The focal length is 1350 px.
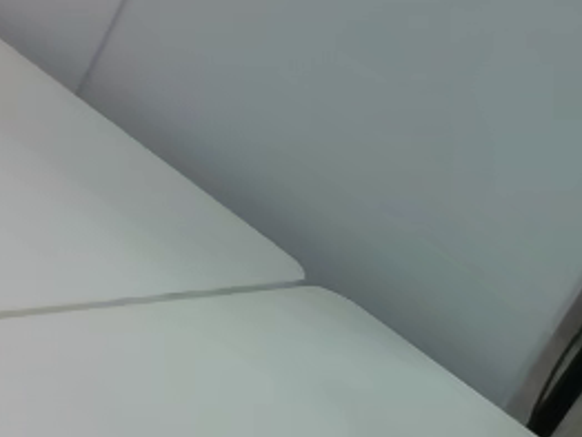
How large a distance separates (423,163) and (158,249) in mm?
194

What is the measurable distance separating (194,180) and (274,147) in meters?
0.067

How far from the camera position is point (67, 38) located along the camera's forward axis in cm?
98.1

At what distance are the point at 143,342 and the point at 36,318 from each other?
5.5 cm

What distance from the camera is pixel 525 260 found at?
2.766 feet

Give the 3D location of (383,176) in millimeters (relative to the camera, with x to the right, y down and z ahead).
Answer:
(60, -28, 879)

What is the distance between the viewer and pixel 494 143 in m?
0.846

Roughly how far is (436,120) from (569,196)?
99mm

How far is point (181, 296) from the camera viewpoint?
28.48 inches

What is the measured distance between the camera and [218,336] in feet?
2.289

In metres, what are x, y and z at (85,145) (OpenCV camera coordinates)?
(-0.129, -0.046, 0.877)

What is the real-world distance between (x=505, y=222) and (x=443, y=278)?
5.5 centimetres

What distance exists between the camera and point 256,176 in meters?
0.919

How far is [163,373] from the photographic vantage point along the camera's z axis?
2.044 feet

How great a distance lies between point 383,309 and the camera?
0.886m

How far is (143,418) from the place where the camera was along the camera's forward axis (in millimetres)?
575

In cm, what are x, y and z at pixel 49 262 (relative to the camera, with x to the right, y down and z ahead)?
(-11.8, 2.2, 67.7)

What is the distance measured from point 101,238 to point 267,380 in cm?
13.0
